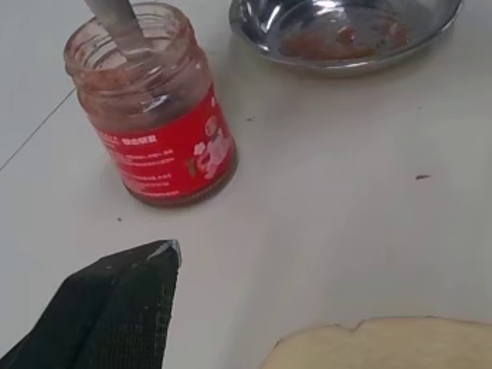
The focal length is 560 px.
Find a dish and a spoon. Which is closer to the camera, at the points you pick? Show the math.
Dish: at (345, 4), depth ~ 36.3 cm
Spoon: at (114, 10), depth ~ 21.5 cm
Depths: 21.5 < 36.3
Closer: spoon
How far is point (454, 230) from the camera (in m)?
0.242
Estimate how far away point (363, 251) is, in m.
0.240
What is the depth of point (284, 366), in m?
0.199
